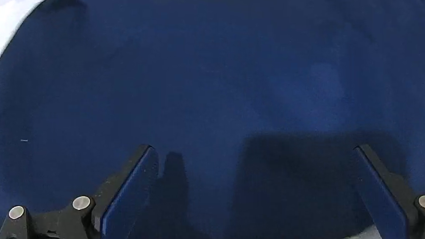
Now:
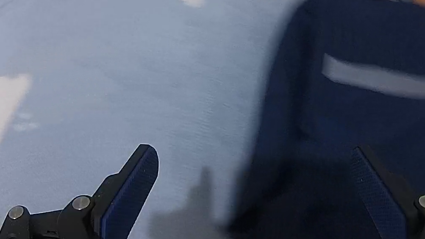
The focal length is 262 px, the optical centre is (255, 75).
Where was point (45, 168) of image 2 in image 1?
out of view
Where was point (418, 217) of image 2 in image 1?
on the gripper
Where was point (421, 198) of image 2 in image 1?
on the gripper
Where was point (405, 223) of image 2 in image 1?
on the gripper
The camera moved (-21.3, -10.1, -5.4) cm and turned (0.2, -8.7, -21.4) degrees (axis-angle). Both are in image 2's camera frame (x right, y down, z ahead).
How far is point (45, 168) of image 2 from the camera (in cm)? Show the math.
Same point in image 1: out of view, so can't triangulate
Depth ≈ 15.1 cm
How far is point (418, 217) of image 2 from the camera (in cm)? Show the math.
Same point in image 1: it moves with the camera, so can't triangulate
Depth ≈ 6.0 cm
